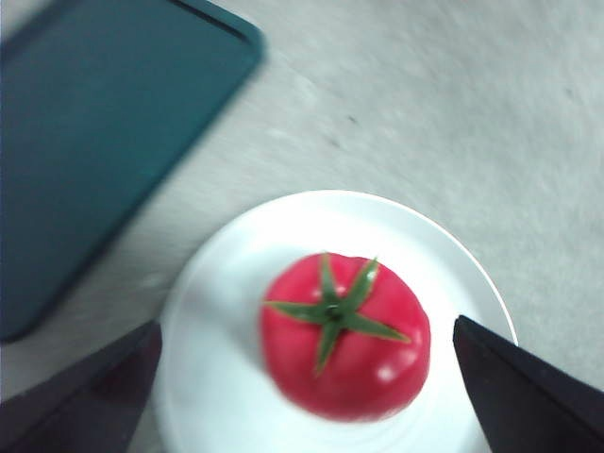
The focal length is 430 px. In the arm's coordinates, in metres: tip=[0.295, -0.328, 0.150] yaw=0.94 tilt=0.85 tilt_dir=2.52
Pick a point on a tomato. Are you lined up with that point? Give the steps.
Tomato: pixel (343, 336)
Going straight down, the gripper lands at: (313, 367)
Offset right in the picture ≈ 0.013 m
Offset up in the picture ≈ 0.012 m
Picture right, in the arm's axes = (cos(yaw), sin(yaw)) = (cos(0.94), sin(0.94)) = (0.590, 0.808)
Picture up, in the arm's axes = (-sin(yaw), cos(yaw)) = (-0.808, 0.590)
Move = offset right × picture right + offset up × picture up = 0.013 × (0.590, 0.808) + 0.012 × (-0.808, 0.590) = (-0.002, 0.018) m
Goal = tip + move = (0.295, -0.328) + (-0.002, 0.018) = (0.293, -0.310) m
Length of the move = √((-0.002)² + 0.018²) = 0.018 m
Lined up (within 0.02 m)? 0.018 < 0.02, so yes
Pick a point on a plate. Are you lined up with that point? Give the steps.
Plate: pixel (226, 275)
Going straight down, the gripper lands at: (313, 367)
Offset right in the picture ≈ -0.050 m
Offset up in the picture ≈ 0.061 m
Picture right, in the arm's axes = (cos(yaw), sin(yaw)) = (cos(0.94), sin(0.94)) = (0.590, 0.808)
Picture up, in the arm's axes = (-sin(yaw), cos(yaw)) = (-0.808, 0.590)
Move = offset right × picture right + offset up × picture up = -0.050 × (0.590, 0.808) + 0.061 × (-0.808, 0.590) = (-0.079, -0.004) m
Goal = tip + move = (0.295, -0.328) + (-0.079, -0.004) = (0.216, -0.332) m
Length of the move = √((-0.079)² + (-0.004)²) = 0.079 m
Lined up (within 0.02 m)? 0.079 ≥ 0.02, so no
